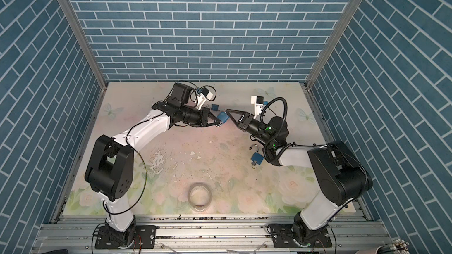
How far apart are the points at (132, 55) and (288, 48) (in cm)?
80.2
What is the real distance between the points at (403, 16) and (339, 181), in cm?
61.8
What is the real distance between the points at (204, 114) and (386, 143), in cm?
65.5
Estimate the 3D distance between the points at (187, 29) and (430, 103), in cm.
88.7
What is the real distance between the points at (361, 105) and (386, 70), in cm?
17.0
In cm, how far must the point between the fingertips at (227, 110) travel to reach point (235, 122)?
6.0
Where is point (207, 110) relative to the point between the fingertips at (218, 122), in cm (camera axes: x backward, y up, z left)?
6.6, 4.8, 4.6
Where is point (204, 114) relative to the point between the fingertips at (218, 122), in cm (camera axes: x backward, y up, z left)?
8.1, 3.3, 5.9
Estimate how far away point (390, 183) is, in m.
0.749
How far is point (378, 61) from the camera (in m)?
0.800
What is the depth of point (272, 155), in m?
0.733
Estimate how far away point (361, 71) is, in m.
0.880
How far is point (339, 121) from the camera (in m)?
1.022
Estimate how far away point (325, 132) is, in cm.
109.2
